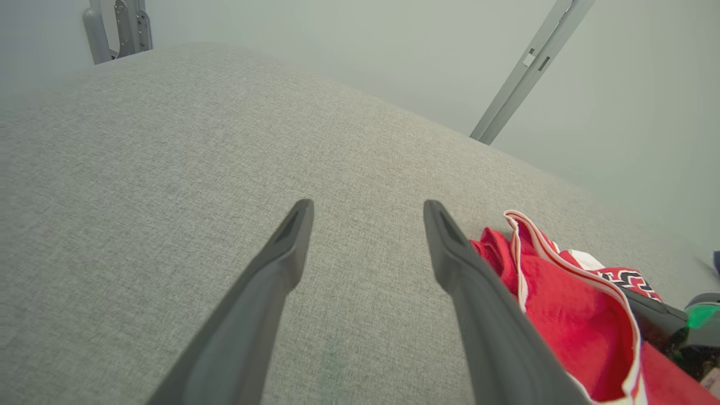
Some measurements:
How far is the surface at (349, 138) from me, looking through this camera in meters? 0.287m
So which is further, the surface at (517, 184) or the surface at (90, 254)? the surface at (517, 184)
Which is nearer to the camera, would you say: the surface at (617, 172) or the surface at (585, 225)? the surface at (585, 225)
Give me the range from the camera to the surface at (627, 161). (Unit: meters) 0.685m
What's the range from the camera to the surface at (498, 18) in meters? 0.539m
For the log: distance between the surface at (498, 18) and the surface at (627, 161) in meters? 0.518m
